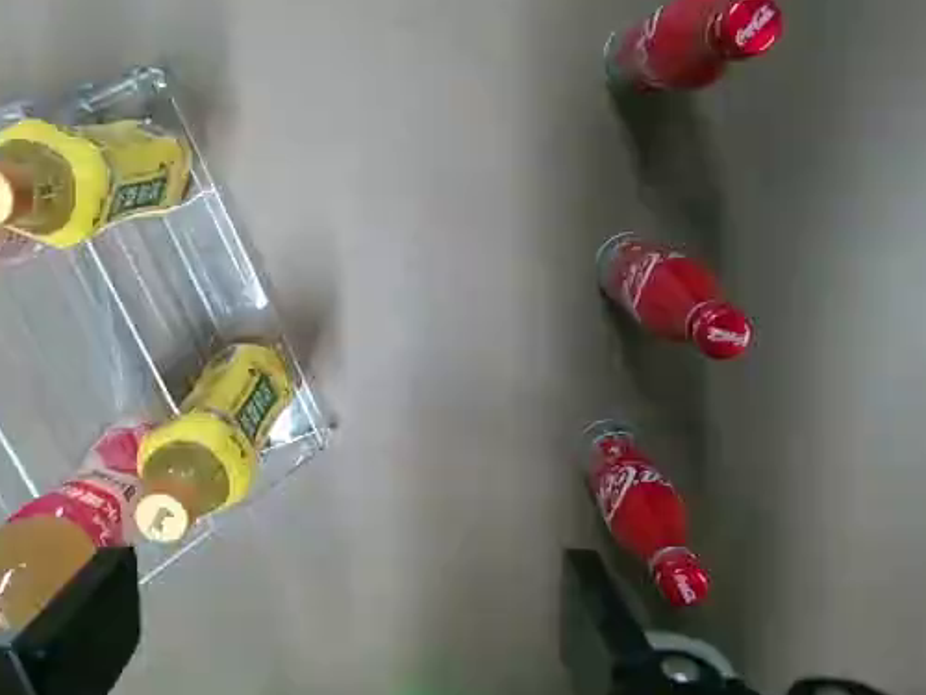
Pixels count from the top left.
- Do you know how far the fingertips are from the slim red bottle seen at [641, 510]? A rough figure will do.
- The fingertips are 360 mm from the slim red bottle seen at [641, 510].
- In the wrist camera, up or down from the end effector centerline, how far is the cap seen at [749, 28]? A rough figure will do.
- Jog 165 mm up.
- Does reaching the cap seen at [749, 28] mean moving the hand left or right?
- Looks like right.
